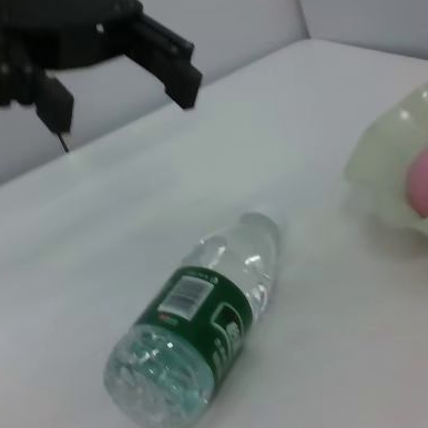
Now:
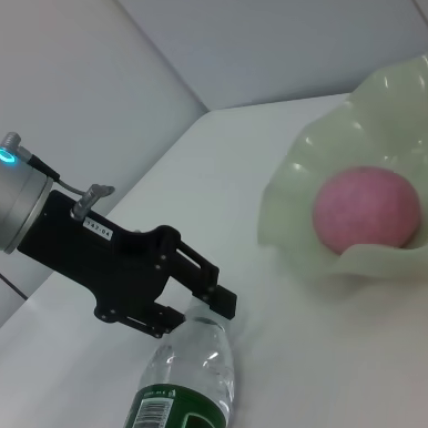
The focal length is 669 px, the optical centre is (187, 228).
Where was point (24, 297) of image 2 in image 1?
[66, 150]
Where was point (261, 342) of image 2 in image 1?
[305, 269]
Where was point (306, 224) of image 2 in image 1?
[396, 175]
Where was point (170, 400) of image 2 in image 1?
[210, 285]
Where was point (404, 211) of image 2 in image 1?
out of view
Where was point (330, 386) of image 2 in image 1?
[367, 332]
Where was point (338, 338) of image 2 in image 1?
[388, 292]
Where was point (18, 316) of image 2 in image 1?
[56, 164]
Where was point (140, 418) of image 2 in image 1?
[177, 291]
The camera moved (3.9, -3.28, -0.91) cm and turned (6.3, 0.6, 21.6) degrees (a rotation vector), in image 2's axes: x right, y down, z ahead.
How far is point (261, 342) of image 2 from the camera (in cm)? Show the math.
In image 1: (305, 269)
Lens distortion: small
Without the rotation = (305, 269) rotated by (-6.3, -0.6, -21.6) degrees = (320, 296)
Parallax in x = 320 − 261 = 59 px
Pixels from centre = 320 − 187 = 133 px
Depth = (focal length × move right − pixels from centre × move ahead) / parallax = (669 × 3.9 − 133 × (-0.91)) / 59 = (2609.1 − (-121.03)) / 59 = 2730.13 / 59 = 46.3 cm
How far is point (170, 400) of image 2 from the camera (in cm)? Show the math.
In image 1: (210, 285)
Lens distortion: small
Without the rotation = (210, 285) rotated by (-6.3, -0.6, -21.6) degrees = (237, 347)
Parallax in x = 237 − 170 = 67 px
Pixels from centre = 237 − 187 = 50 px
Depth = (focal length × move right − pixels from centre × move ahead) / parallax = (669 × 3.9 − 50 × (-0.91)) / 67 = (2609.1 − (-45.5)) / 67 = 2654.6 / 67 = 39.6 cm
